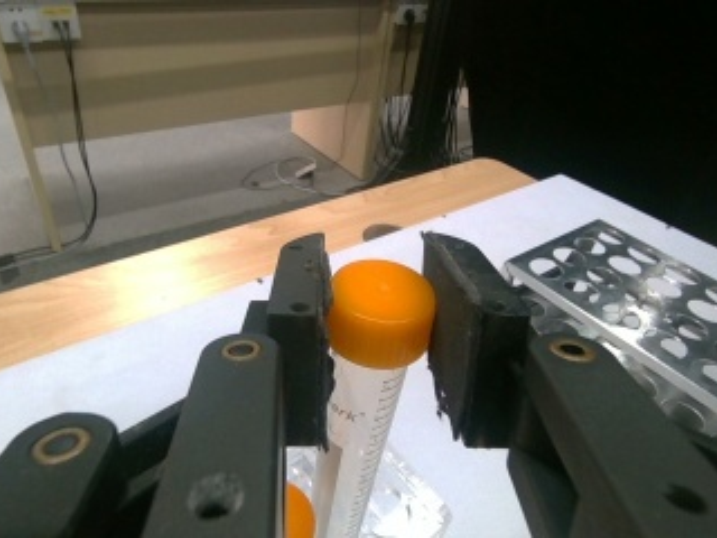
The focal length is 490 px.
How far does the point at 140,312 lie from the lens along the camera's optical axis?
0.34 m

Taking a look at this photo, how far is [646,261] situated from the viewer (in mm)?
307

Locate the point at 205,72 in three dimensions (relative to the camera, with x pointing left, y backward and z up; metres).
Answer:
(0.445, -1.370, 0.568)

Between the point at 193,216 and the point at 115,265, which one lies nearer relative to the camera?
the point at 115,265

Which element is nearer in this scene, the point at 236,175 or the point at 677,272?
the point at 677,272

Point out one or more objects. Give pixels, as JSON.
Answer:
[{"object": "orange cap", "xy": [379, 310]}]

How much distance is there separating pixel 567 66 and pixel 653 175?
32.5cm

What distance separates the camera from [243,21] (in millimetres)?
1351

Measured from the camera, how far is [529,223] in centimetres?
48.1

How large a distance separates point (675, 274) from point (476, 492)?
17.4 centimetres

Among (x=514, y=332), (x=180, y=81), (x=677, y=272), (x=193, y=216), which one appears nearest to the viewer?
(x=514, y=332)

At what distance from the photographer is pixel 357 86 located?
1676 mm

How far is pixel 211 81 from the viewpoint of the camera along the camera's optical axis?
4.583 feet

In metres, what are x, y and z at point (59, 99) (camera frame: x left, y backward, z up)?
(0.767, -1.182, 0.434)

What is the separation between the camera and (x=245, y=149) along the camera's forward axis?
210.7 centimetres

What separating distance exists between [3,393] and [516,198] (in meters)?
0.47

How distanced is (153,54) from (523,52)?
3.200 feet

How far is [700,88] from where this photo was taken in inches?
38.78
